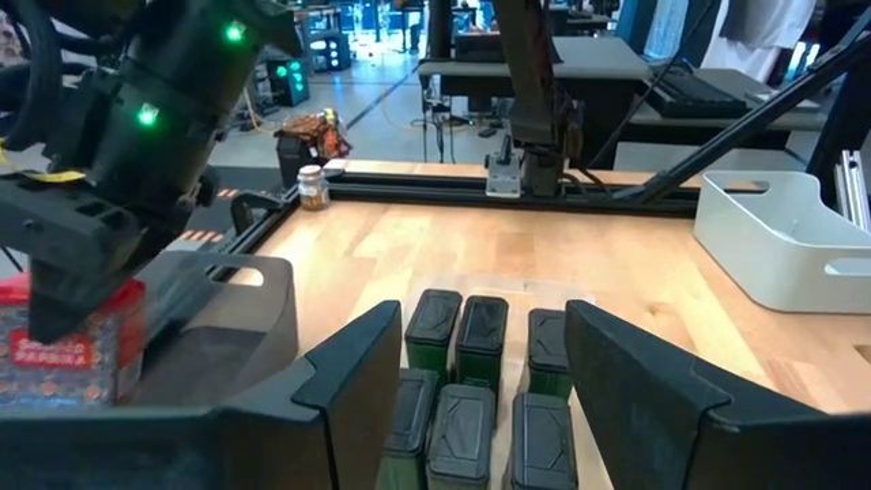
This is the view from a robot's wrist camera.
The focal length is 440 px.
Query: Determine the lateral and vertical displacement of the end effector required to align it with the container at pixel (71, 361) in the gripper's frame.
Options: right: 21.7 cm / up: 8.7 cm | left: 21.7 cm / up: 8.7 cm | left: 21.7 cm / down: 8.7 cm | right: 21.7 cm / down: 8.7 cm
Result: left: 21.7 cm / down: 8.7 cm
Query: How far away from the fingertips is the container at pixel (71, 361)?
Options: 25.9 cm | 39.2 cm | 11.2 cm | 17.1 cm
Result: 25.9 cm
